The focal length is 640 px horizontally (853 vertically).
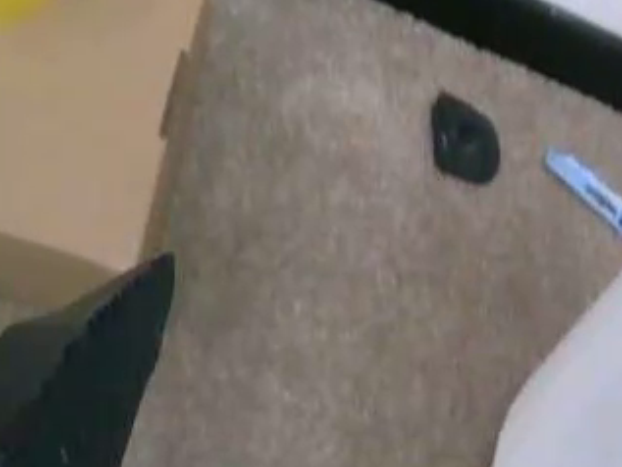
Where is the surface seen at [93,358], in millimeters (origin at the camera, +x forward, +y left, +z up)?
(96, 32, -14)

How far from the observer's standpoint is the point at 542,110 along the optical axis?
542 millimetres

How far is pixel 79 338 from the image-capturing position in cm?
9.3

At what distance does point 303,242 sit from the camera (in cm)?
43.4

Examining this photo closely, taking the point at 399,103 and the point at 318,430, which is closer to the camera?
the point at 318,430

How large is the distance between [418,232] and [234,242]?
0.13 m

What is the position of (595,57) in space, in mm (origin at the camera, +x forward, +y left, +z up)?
(538, -250, 115)

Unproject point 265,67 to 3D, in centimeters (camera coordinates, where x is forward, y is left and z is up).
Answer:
(48.2, 3.1, 9.1)

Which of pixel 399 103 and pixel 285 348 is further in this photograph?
pixel 399 103

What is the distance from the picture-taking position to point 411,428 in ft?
1.31

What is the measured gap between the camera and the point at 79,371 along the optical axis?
9.3cm

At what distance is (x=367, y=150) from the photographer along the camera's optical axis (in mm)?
478

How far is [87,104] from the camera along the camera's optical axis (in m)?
0.36

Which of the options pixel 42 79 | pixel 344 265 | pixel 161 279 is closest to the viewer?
pixel 161 279

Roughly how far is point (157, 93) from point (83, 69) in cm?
4.1

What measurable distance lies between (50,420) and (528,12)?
1.675 ft

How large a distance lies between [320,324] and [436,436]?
9.3 centimetres

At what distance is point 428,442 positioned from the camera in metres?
0.40

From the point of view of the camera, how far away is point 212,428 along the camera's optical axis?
372 millimetres

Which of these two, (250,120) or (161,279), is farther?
(250,120)

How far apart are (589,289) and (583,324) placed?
16.3cm

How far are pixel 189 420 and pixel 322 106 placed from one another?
0.671 feet

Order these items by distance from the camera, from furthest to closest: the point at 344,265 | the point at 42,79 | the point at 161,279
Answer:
the point at 344,265 > the point at 42,79 > the point at 161,279
